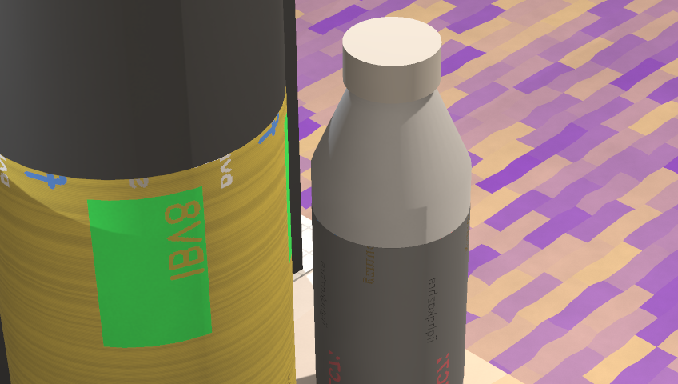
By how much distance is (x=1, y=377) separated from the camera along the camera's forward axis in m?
0.58

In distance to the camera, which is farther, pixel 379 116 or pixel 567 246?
pixel 567 246

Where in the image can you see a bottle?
(390, 216)

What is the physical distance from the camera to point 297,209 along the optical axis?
25.79 inches

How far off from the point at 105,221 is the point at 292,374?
10.2 cm

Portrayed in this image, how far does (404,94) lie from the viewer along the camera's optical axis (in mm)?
519

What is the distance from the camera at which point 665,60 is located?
78.91 inches

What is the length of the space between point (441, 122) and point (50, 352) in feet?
0.45

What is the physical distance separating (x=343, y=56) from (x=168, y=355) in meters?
0.11

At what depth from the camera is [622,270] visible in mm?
1677

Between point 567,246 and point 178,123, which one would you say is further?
point 567,246

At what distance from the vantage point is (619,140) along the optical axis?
1.87 m

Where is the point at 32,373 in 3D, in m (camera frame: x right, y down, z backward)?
(-0.089, 0.052, -0.503)

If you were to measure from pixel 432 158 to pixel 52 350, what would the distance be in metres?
0.13

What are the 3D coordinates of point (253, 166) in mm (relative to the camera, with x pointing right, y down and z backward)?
(-23, -7, -469)

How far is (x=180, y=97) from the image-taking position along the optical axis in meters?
0.44

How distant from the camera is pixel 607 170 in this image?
1819 mm

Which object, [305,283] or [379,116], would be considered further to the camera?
[305,283]
